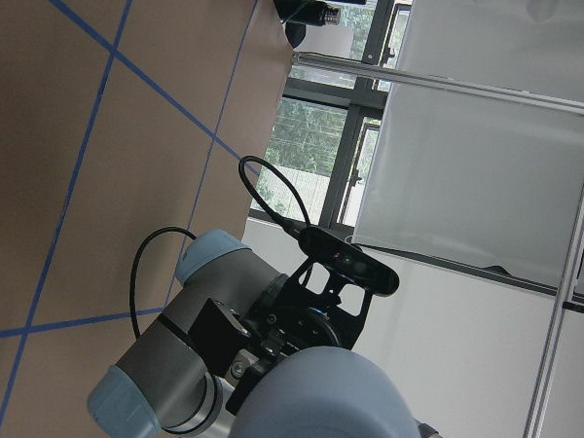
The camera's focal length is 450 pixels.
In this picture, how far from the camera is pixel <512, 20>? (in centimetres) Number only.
270.8
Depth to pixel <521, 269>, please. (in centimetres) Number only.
251.0
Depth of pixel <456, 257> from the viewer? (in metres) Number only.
2.567
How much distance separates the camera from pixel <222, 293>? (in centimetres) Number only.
43.7
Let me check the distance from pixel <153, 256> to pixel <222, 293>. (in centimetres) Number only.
49.5
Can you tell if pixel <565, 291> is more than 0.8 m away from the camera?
Yes
